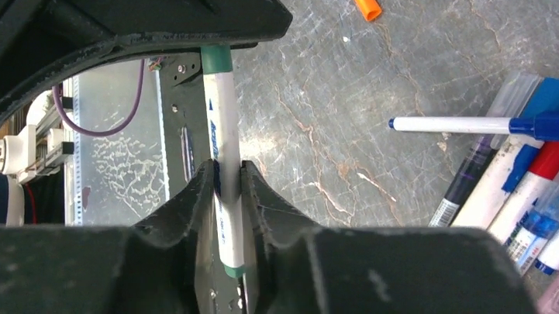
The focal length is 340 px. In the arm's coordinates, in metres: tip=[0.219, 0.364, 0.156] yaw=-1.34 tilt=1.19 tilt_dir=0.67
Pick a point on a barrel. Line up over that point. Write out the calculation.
Barrel: pixel (222, 120)
Spot straight below the gripper: (371, 166)
Offset right in the image ≈ 0.010 m (as if seen from straight overhead; perspective puts the point's pixel left of the landing spot)
Offset up in the image ≈ 0.019 m
Image right, in the arm's axes = (cos(yaw), sin(yaw)) = (cos(-1.34), sin(-1.34)) = (0.229, -0.973)
Image up, in the arm's axes = (-sin(yaw), cos(yaw)) = (0.973, 0.229)
Move = offset right × image right + offset up × image up = 0.010 × (0.229, -0.973) + 0.019 × (0.973, 0.229) = (0.021, -0.005) m
Goal = tip + move = (0.219, 0.364) + (0.021, -0.005) = (0.240, 0.359) m
Length of the move = √(0.021² + (-0.005)²) = 0.022 m
Lined up before moving (within 0.02 m)? 0.022 ≥ 0.02, so no
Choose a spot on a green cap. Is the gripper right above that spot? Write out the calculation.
Green cap: pixel (217, 60)
Spot straight below the gripper: (371, 166)
Offset right in the image ≈ 0.014 m (as if seen from straight overhead; perspective puts the point's pixel left of the landing spot)
Offset up in the image ≈ 0.042 m
Image right, in the arm's axes = (cos(yaw), sin(yaw)) = (cos(-1.34), sin(-1.34)) = (0.229, -0.973)
Image up, in the arm's axes = (-sin(yaw), cos(yaw)) = (0.973, 0.229)
Move = offset right × image right + offset up × image up = 0.014 × (0.229, -0.973) + 0.042 × (0.973, 0.229) = (0.044, -0.004) m
Goal = tip + move = (0.219, 0.364) + (0.044, -0.004) = (0.263, 0.360) m
Length of the move = √(0.044² + (-0.004)²) = 0.044 m
Lined up (within 0.02 m)? 0.044 ≥ 0.02, so no
